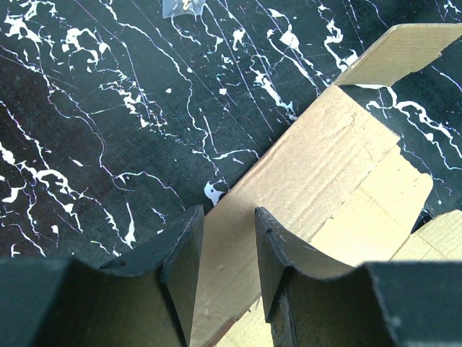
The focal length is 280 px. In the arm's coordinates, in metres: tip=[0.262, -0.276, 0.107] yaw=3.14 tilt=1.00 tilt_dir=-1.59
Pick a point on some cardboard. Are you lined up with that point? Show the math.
Cardboard: at (336, 181)
Going straight down, the gripper lands at: (228, 212)
Error right in the image ≈ 0.058 m
Error up in the image ≈ 0.018 m
Image right, in the arm's axes = (cos(yaw), sin(yaw)) = (cos(3.14), sin(3.14)) = (-1.000, 0.002)
Image up, in the arm's axes = (-sin(yaw), cos(yaw)) = (-0.002, -1.000)
Move = error right × image right + error up × image up = 0.058 × (-1.000, 0.002) + 0.018 × (-0.002, -1.000) = (-0.058, -0.018) m
Target = tip + move = (0.262, -0.276) + (-0.058, -0.018) = (0.204, -0.294) m
Length of the move = √((-0.058)² + (-0.018)²) = 0.061 m
Lined up (within 0.02 m)? 0.061 ≥ 0.02, so no
